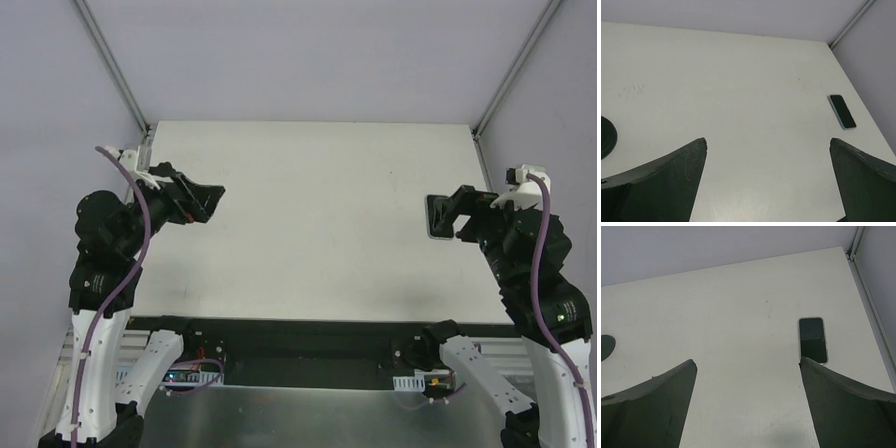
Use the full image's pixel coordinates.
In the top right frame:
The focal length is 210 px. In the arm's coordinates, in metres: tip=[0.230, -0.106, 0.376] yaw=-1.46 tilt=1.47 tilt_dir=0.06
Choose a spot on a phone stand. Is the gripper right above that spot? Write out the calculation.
Phone stand: at (604, 136)
Spot straight below the gripper: (693, 213)
Gap right in the image ≈ -0.201 m
Gap up in the image ≈ 0.128 m
Image right, in the arm's axes = (cos(yaw), sin(yaw)) = (cos(-1.46), sin(-1.46)) = (0.111, -0.994)
Image up, in the arm's axes = (-sin(yaw), cos(yaw)) = (0.994, 0.111)
Move = gap right × image right + gap up × image up = -0.201 × (0.111, -0.994) + 0.128 × (0.994, 0.111) = (0.105, 0.214) m
New position = tip + move = (0.230, -0.106) + (0.105, 0.214) = (0.335, 0.108) m
Length of the move = √(0.105² + 0.214²) = 0.238 m
Lined up (within 0.02 m)? 0.238 ≥ 0.02, so no
